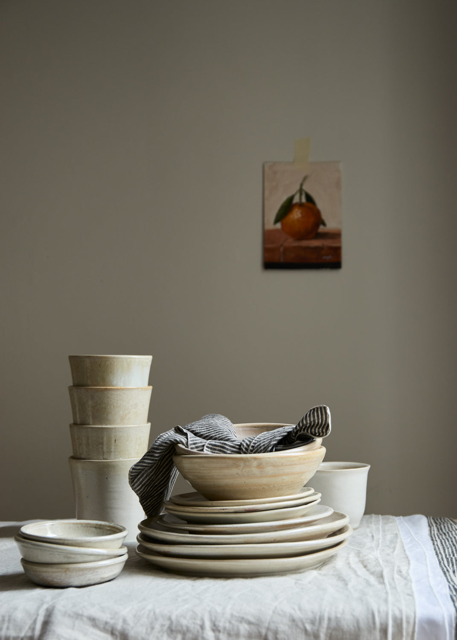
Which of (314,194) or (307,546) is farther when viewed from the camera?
(314,194)

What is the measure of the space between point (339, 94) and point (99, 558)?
1748 mm

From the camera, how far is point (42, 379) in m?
2.02

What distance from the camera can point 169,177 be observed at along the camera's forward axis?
2000 mm

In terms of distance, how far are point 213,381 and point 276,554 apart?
1300mm

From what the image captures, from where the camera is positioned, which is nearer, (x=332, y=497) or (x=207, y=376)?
(x=332, y=497)

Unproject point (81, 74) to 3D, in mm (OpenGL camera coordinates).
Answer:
(-519, 866, -2037)

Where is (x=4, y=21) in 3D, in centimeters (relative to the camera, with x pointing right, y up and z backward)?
(-80, 107, -206)

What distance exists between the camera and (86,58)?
204 centimetres

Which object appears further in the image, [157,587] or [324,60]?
[324,60]

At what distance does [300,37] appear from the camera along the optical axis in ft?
6.47

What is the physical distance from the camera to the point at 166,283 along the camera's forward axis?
78.3 inches

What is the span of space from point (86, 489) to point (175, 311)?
1.11 metres

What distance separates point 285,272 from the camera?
195 cm

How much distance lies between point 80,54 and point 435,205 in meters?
1.33

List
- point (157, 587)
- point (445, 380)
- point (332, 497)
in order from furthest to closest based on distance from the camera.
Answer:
point (445, 380)
point (332, 497)
point (157, 587)

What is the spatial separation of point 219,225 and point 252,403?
2.03 feet

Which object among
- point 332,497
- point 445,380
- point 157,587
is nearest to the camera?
point 157,587

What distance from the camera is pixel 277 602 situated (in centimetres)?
58

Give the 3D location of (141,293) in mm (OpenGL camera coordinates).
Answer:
(-299, 91, -1996)

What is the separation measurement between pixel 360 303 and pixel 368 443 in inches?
18.1

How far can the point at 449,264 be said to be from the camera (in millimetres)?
1901

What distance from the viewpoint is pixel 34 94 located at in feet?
6.73
